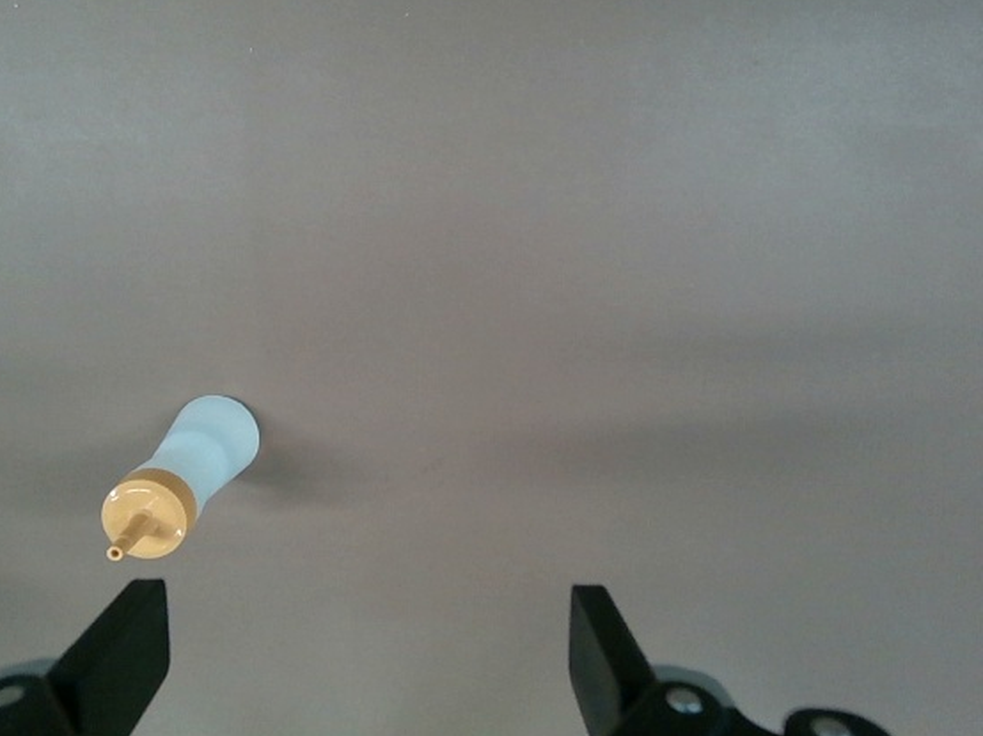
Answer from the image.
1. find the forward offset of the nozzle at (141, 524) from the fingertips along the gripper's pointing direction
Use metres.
0.240 metres
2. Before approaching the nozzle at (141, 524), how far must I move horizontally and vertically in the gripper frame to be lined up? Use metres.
0.154 metres left; 0.073 metres down
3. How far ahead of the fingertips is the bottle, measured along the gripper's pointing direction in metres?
0.316 metres
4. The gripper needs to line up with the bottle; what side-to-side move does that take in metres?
0.135 metres left
